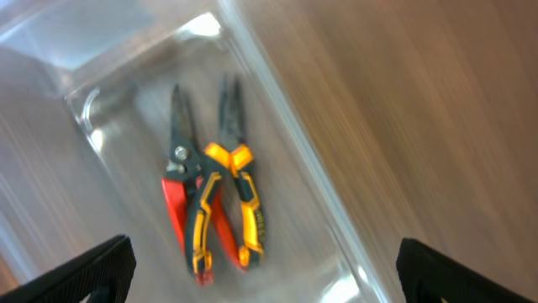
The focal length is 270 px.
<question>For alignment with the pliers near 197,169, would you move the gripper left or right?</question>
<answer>left</answer>
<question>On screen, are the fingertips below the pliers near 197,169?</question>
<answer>yes</answer>
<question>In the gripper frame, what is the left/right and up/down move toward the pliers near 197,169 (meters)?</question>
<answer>0.060 left and 0.040 down</answer>
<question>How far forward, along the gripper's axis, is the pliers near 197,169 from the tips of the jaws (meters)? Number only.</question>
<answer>0.131</answer>
